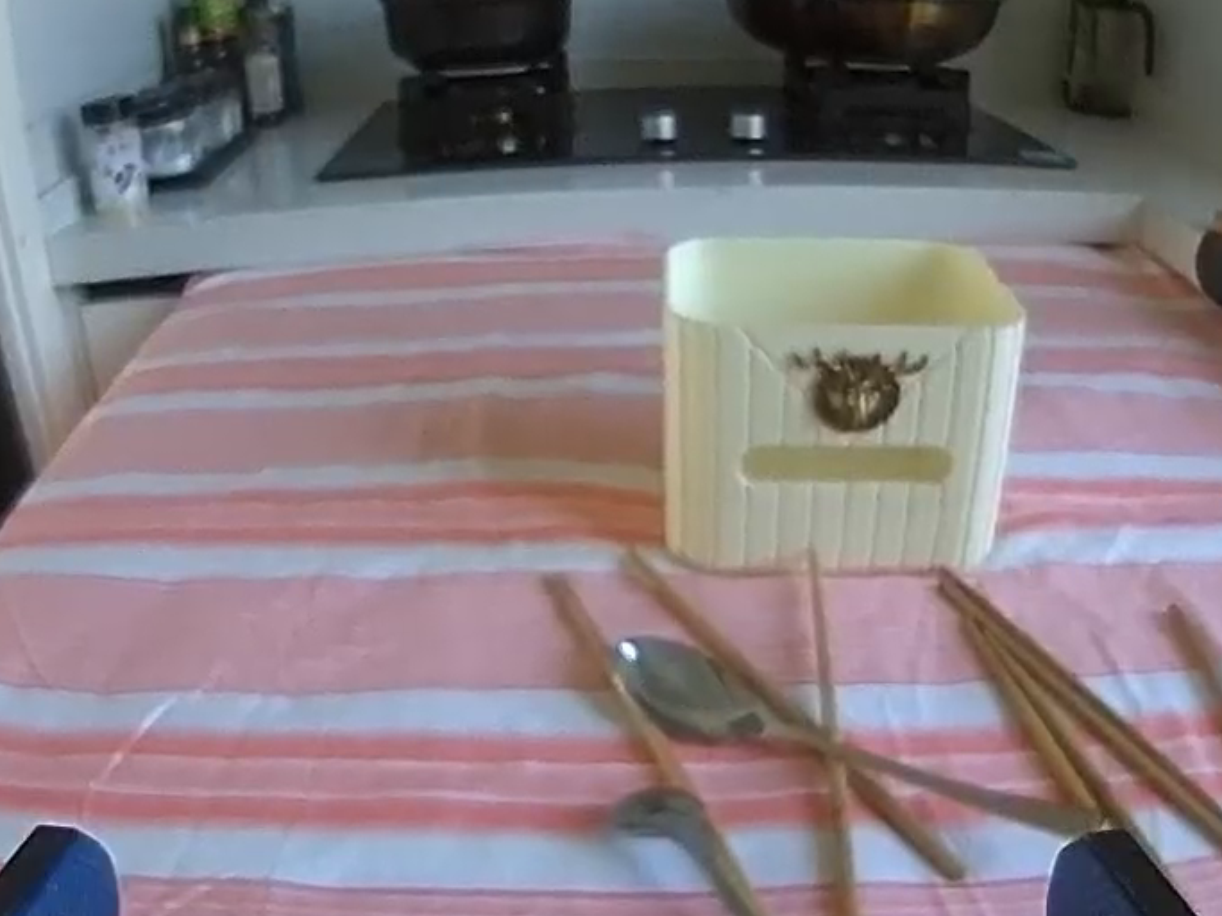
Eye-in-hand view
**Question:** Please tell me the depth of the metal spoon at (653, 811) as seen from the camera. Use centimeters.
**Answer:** Its depth is about 38.4 centimeters.

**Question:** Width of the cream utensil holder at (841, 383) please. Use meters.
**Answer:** The cream utensil holder at (841, 383): about 0.154 meters.

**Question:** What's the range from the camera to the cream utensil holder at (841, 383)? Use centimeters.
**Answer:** The cream utensil holder at (841, 383) sits about 45.4 centimeters away.

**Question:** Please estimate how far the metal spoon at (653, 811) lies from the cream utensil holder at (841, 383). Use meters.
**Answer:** Best guess: 0.195 meters.

